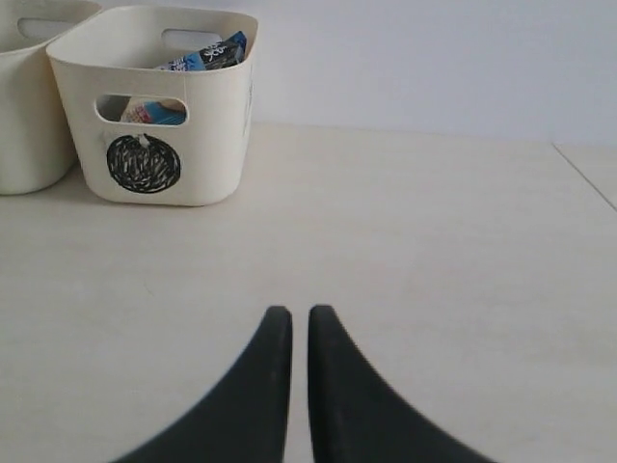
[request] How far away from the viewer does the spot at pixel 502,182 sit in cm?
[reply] 57.5
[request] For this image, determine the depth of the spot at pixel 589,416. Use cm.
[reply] 31.5
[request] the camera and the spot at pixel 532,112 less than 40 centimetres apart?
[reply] No
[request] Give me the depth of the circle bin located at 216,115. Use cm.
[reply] 43.0
